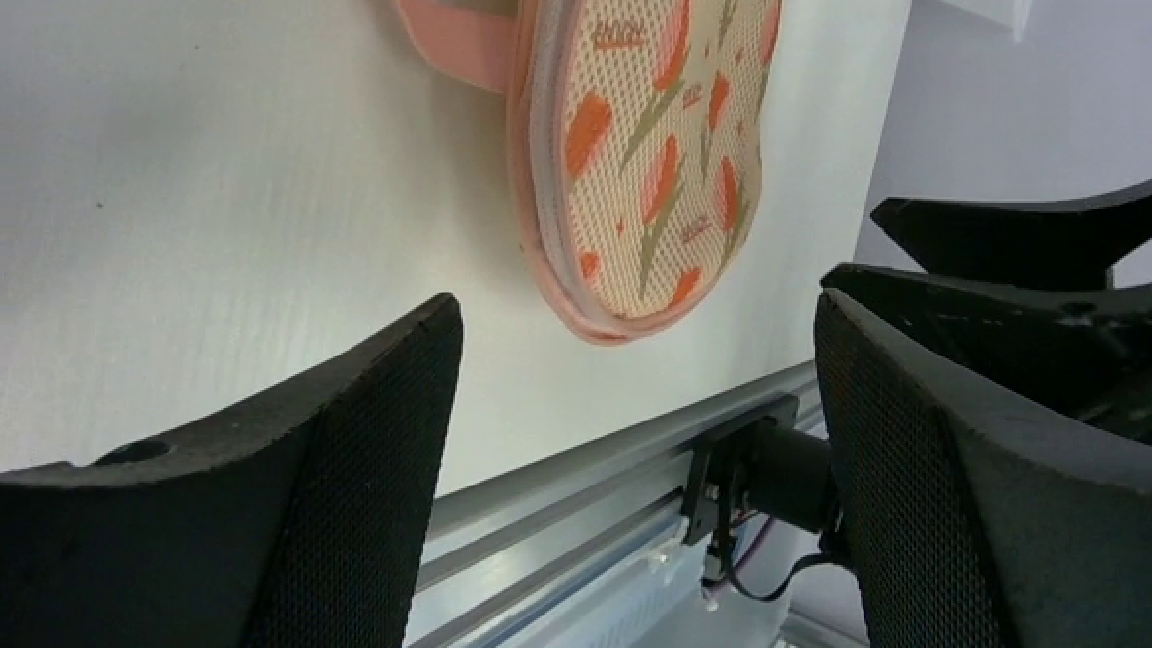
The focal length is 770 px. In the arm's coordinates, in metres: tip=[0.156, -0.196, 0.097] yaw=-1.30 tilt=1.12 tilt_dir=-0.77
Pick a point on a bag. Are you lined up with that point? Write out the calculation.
Bag: at (668, 32)
Going straight down, the gripper lands at: (310, 216)
Gap right in the image ≈ 0.089 m
Gap up in the image ≈ 0.036 m
Image right, in the arm's axes = (cos(yaw), sin(yaw)) = (cos(-1.30), sin(-1.30)) = (0.267, -0.964)
Image up, in the arm's axes = (-sin(yaw), cos(yaw)) = (0.964, 0.267)
Move = gap right * image right + gap up * image up = 0.089 * (0.267, -0.964) + 0.036 * (0.964, 0.267) = (0.058, -0.076) m
Target = tip + move = (0.156, -0.196) + (0.058, -0.076) = (0.214, -0.272) m
Distance to move = sqrt(0.058^2 + (-0.076)^2) = 0.096 m
Lined up (within 0.02 m)? 0.096 >= 0.02, so no
